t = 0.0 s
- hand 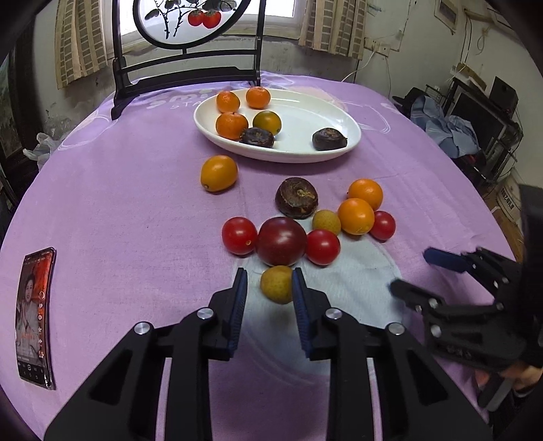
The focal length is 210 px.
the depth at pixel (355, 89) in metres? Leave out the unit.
0.512
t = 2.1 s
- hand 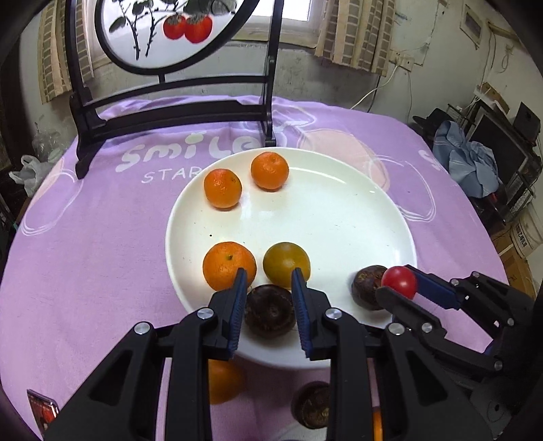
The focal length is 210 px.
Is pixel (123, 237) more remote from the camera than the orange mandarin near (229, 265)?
yes
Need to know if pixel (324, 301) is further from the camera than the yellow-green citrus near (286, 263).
no
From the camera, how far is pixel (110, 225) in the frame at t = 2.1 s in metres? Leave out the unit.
0.201
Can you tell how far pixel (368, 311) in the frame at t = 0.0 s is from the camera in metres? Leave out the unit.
0.149
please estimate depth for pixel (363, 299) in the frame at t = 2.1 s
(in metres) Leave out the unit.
0.163
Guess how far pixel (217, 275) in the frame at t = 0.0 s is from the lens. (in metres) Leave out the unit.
0.160
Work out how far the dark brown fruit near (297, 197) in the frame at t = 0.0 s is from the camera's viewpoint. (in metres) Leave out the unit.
0.194
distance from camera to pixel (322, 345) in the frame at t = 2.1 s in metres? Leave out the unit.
0.065
